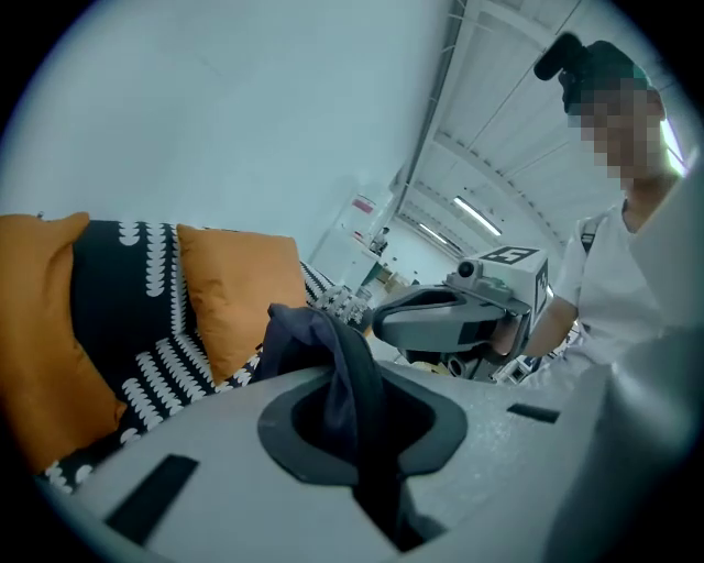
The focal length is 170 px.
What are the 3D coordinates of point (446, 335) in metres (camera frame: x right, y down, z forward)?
(0.065, 0.039, 0.107)

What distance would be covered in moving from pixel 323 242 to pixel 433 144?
2472 millimetres

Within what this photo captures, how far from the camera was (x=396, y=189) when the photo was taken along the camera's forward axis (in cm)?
397.0

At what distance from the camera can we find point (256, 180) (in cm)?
48.4

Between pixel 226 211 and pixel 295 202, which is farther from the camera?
pixel 295 202

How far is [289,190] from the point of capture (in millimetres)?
674

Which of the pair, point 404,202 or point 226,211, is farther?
point 404,202

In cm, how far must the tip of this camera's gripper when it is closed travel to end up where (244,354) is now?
43.5

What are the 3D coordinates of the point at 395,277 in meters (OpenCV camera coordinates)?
(1.355, -0.103, 5.380)

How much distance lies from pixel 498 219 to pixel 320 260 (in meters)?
3.741

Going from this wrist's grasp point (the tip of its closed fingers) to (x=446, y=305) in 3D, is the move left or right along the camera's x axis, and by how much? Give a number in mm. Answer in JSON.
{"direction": "right", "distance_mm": 68}

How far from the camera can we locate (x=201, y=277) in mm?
302

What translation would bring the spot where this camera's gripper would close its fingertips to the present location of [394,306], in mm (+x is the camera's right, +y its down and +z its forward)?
(22, -34, 13)

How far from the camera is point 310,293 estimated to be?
905 mm

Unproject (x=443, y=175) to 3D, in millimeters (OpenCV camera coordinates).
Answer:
(1819, -2150, 2806)

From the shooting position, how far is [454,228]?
4478 millimetres

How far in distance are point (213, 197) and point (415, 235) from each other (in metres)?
5.610

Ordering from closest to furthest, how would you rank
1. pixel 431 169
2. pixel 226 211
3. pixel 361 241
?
1. pixel 226 211
2. pixel 361 241
3. pixel 431 169

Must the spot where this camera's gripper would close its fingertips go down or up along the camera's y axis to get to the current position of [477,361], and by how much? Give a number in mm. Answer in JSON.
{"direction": "down", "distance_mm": 25}

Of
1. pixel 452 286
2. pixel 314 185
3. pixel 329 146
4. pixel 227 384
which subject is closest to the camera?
pixel 452 286

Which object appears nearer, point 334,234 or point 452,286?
point 452,286

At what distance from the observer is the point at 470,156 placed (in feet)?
6.097

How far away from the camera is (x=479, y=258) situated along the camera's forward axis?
0.161 metres

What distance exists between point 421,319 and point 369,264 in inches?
83.16

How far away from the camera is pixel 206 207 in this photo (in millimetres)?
371

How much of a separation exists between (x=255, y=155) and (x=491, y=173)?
9.963 feet

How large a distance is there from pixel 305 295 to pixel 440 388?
2.452ft
